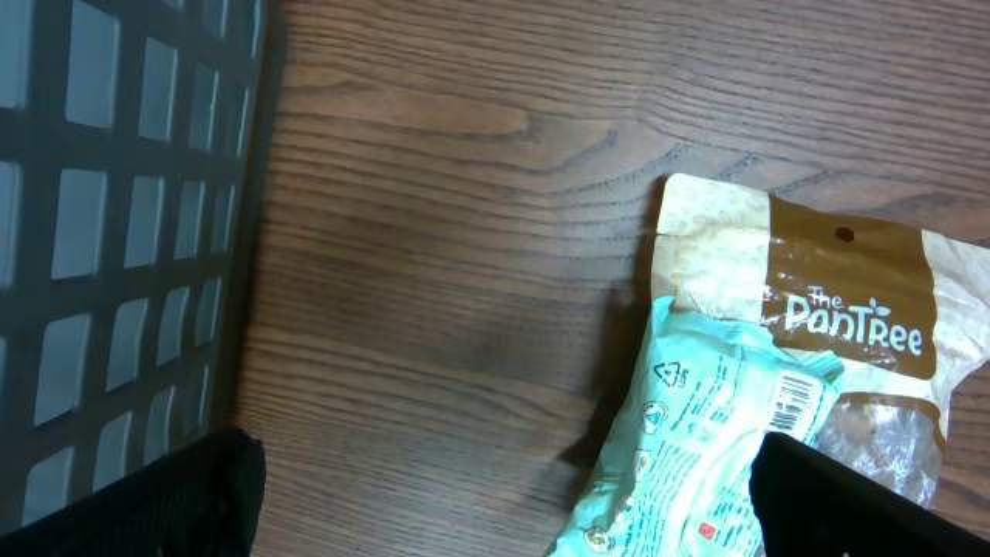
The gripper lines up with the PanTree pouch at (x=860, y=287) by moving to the right.
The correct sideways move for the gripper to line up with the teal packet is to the right.
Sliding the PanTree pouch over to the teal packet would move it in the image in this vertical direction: down.
